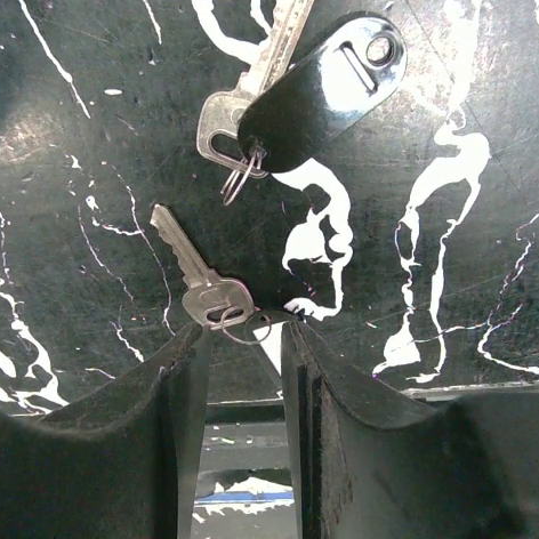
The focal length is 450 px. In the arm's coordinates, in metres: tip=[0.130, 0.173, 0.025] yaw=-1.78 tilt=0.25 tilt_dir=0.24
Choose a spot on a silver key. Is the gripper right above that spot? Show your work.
Silver key: pixel (212, 296)
Where the gripper would land: (235, 296)
Gap right in the image ≈ -0.008 m
Gap up in the image ≈ -0.001 m
Image right, in the arm's axes = (cos(yaw), sin(yaw)) = (cos(-1.78), sin(-1.78)) = (-0.208, -0.978)
Image up, in the arm's axes = (-sin(yaw), cos(yaw)) = (0.978, -0.208)
Move = gap right · image right + gap up · image up = -0.008 · (-0.208, -0.978) + (-0.001) · (0.978, -0.208) = (0.001, 0.008) m
Target = tip + move = (0.130, 0.173) + (0.001, 0.008) = (0.131, 0.181) m
Distance to move = √(0.001² + 0.008²) = 0.008 m
Lined up (within 0.02 m)? 0.008 < 0.02, so yes
